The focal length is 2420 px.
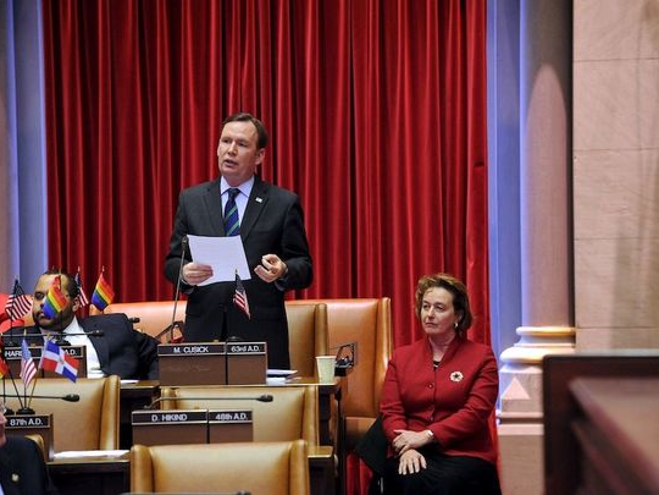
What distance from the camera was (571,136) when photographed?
12.0 m

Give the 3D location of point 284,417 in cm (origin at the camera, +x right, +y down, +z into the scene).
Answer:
(-15, 57, 809)

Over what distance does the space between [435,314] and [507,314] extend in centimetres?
274

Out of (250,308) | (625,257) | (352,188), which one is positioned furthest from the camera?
(352,188)

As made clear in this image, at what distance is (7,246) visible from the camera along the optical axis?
13109mm

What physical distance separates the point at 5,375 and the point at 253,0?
5189mm

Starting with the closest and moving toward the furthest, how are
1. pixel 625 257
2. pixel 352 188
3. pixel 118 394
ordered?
pixel 118 394, pixel 625 257, pixel 352 188

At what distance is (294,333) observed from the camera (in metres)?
11.1

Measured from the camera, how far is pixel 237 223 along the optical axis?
9936mm

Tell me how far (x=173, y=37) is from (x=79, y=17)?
550 mm

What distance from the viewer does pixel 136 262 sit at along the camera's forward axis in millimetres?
13846

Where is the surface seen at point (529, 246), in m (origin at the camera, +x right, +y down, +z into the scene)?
(1.00, -0.01, 12.11)

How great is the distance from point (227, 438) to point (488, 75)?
6.41m

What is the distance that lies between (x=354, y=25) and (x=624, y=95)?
7.96 ft

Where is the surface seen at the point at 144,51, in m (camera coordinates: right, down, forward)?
(-1.06, -1.12, 13.92)

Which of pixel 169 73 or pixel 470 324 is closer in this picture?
pixel 470 324

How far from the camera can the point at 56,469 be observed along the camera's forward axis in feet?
24.3

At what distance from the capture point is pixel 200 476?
6.32 m

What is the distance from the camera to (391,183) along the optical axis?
1354cm

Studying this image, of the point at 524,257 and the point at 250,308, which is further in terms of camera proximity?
the point at 524,257

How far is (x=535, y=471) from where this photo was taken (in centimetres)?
1148

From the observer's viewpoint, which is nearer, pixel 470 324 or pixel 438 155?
pixel 470 324

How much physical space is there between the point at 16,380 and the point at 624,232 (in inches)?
150
